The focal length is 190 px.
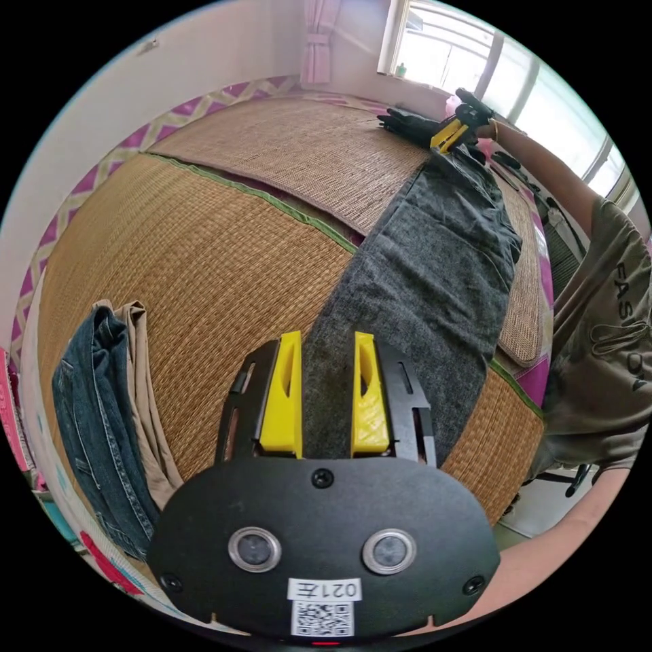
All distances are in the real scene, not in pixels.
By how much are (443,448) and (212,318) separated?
0.450 metres

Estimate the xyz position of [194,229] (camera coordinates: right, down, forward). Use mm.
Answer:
(-305, -232, 332)

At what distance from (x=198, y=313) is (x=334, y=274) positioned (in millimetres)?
252

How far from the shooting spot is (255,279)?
31.4 cm

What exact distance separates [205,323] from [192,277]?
10.5 centimetres

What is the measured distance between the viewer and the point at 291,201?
15.31 inches

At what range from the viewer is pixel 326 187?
16.86 inches

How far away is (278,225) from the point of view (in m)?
0.355

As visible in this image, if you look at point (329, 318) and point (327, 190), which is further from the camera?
point (327, 190)

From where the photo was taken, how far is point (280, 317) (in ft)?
0.985

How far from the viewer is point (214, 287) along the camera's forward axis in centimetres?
30.1

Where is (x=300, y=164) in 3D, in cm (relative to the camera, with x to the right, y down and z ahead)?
(-9.0, -52.6, 46.0)

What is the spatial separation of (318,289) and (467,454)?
0.423 m

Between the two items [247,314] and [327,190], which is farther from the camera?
[327,190]

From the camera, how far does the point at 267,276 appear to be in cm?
31.8

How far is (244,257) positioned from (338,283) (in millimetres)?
184

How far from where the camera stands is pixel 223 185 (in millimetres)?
386

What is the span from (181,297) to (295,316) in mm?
221

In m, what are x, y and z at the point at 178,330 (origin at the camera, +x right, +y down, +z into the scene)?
(-0.260, -0.002, 0.271)

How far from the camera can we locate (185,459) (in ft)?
0.704
